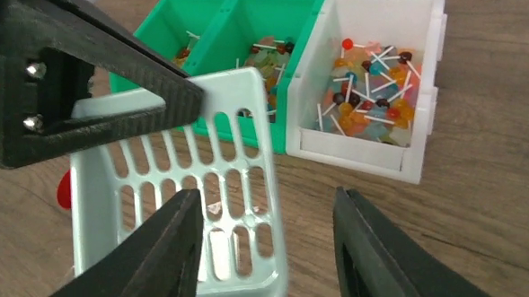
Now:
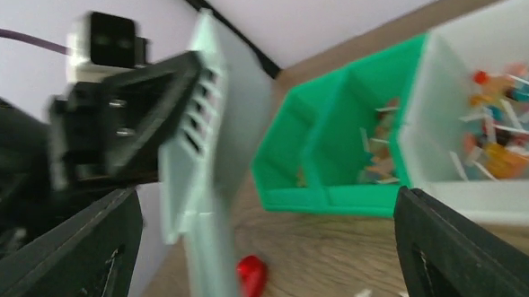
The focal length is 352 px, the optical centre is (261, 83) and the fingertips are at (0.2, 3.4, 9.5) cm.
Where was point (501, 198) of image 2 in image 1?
[352, 151]
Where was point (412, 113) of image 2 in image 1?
[302, 67]
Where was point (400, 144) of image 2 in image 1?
[288, 93]
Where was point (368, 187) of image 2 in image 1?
[241, 119]
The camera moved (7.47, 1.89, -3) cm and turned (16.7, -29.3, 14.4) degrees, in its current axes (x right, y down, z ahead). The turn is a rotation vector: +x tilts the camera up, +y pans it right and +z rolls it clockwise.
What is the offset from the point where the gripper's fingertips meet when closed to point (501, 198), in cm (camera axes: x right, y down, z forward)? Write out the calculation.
In image 1: (352, 151)
Lens distortion: small
Without the rotation = (352, 151) rotated by (-16.7, 29.3, -14.4) degrees = (671, 250)
Shift in x = 671 − 501 = 170 px
Pixels from centre = 671 − 261 = 410 px
Depth = (focal length × move right − pixels from centre × move ahead) / shift = (352 × 7.47 − 410 × (-3)) / 170 = (2629.44 − (-1230)) / 170 = 3859.44 / 170 = 22.7 cm
Right of the camera ≈ 15.7 cm
Down from the camera ≈ 7.6 cm
From the fingertips = (right, down, depth) − fingertips = (15.7, 7.6, 22.7) − (0.2, 3.4, 9.5) = (15.5, 4.2, 13.2) cm
Between the fingers? no
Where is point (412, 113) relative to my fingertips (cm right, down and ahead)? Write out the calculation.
In image 1: (302, 67)
Lens distortion: small
Without the rotation = (302, 67) rotated by (-16.7, 29.3, -14.4) degrees = (528, 141)
Shift in x = 528 − 412 = 116 px
Pixels from centre = 528 − 261 = 267 px
Depth = (focal length × move right − pixels from centre × move ahead) / shift = (352 × 7.47 − 267 × (-3)) / 116 = (2629.44 − (-801)) / 116 = 3430.44 / 116 = 29.6 cm
Right of the camera = (x − centre x) × depth / focal length = (412 − 261) × 29.6 / 352 = 12.7 cm
Down from the camera = (y − centre y) × depth / focal length = (113 − 83) × 29.6 / 352 = 2.5 cm
From the fingertips = (right, down, depth) − fingertips = (12.7, 2.5, 29.6) − (0.2, 3.4, 9.5) = (12.5, -0.9, 20.1) cm
Between the fingers? no
